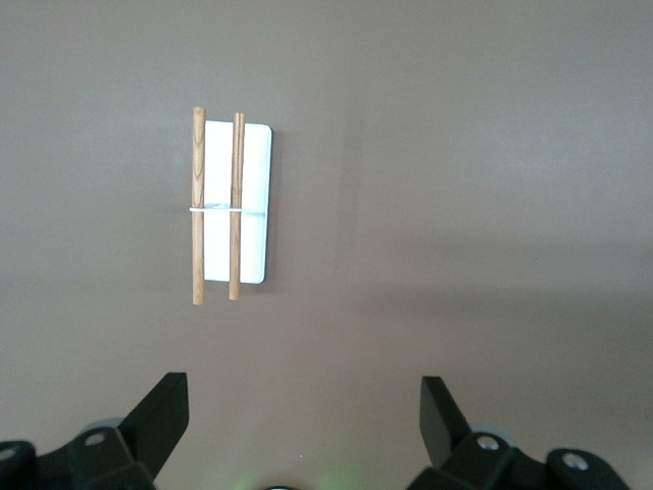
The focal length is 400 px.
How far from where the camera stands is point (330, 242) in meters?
0.616

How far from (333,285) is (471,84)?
36.6 cm

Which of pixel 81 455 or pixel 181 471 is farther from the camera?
pixel 181 471

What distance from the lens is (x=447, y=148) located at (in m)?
0.594

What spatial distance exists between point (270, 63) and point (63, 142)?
0.334m

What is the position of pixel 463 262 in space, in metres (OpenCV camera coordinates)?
(0.211, 0.021, 0.621)

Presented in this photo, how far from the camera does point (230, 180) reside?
595 millimetres

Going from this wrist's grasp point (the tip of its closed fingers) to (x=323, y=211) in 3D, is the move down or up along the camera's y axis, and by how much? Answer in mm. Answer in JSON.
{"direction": "up", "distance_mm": 120}

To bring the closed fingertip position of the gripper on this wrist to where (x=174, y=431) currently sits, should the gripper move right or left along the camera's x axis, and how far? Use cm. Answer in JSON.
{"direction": "left", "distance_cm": 4.5}

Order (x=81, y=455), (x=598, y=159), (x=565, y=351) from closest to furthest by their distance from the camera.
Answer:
(x=81, y=455) < (x=598, y=159) < (x=565, y=351)

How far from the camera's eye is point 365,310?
0.633 meters

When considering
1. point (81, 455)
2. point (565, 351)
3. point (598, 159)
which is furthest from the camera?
point (565, 351)

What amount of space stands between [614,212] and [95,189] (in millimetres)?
803

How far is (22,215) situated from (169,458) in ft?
1.517

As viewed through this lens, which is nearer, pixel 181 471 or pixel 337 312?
pixel 337 312

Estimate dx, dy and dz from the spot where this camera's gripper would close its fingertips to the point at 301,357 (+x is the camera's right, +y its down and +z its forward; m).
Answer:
(-0.036, 0.115, 0.481)

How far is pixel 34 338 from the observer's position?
0.638 meters

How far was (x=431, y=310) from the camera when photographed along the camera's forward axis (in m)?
0.633

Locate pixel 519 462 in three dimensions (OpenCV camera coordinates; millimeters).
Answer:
(51, 57, 105)

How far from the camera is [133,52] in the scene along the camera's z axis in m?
0.571

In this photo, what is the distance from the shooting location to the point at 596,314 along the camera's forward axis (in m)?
0.635

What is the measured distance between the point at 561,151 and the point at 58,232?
784mm

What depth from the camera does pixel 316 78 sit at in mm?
577

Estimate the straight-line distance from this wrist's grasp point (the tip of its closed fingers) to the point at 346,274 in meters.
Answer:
0.461

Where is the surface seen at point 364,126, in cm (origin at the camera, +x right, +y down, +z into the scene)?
(5.2, -18.3, 58.8)

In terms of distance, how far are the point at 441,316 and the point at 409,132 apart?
293 mm

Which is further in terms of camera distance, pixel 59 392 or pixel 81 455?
pixel 59 392
